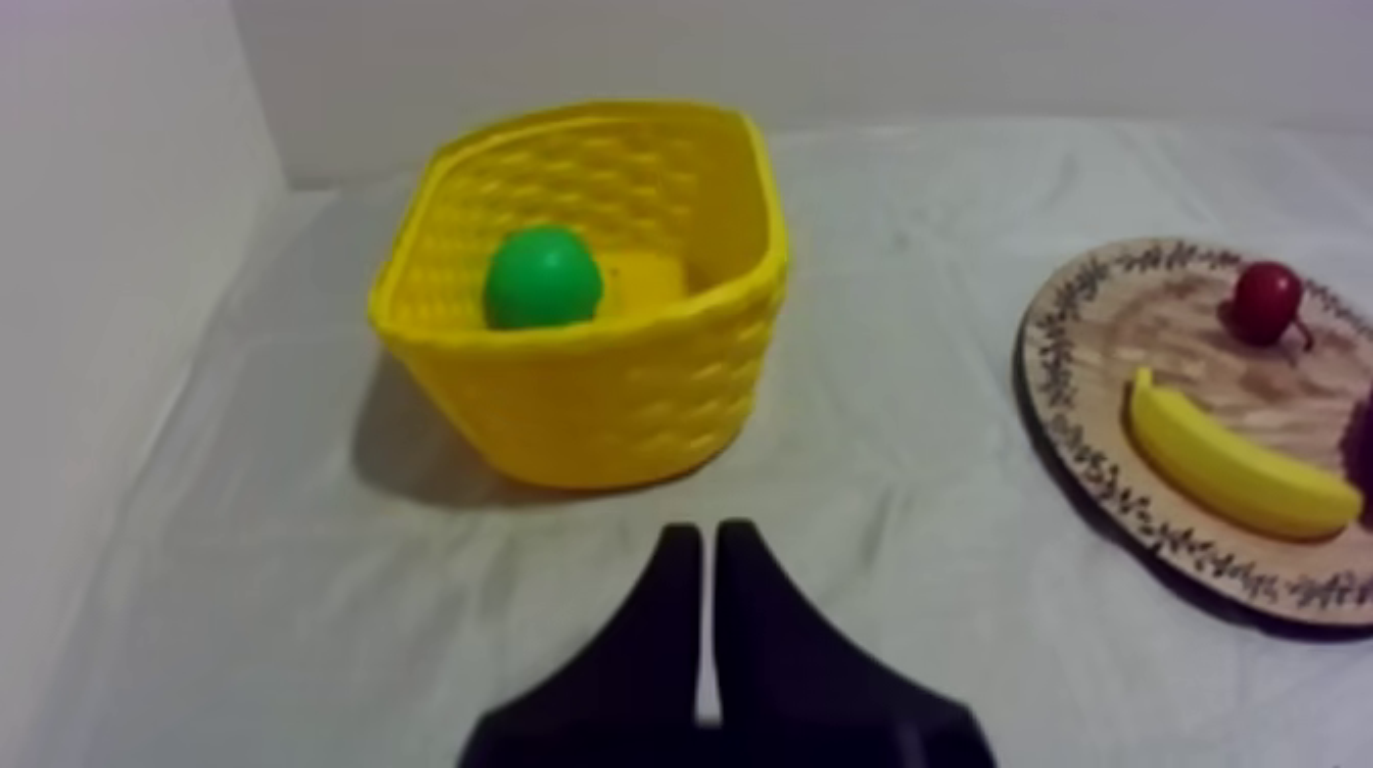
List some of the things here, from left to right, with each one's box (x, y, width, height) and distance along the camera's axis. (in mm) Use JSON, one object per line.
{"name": "yellow basket", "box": [370, 102, 417, 386], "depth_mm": 329}
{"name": "green ball", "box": [484, 227, 119, 102], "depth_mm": 441}
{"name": "yellow block", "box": [597, 253, 89, 66], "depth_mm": 514}
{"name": "round decorated plate", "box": [1015, 239, 358, 388], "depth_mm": 454}
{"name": "yellow toy banana", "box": [1128, 368, 235, 171], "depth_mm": 311}
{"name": "red toy cherry", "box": [1228, 261, 86, 88], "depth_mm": 398}

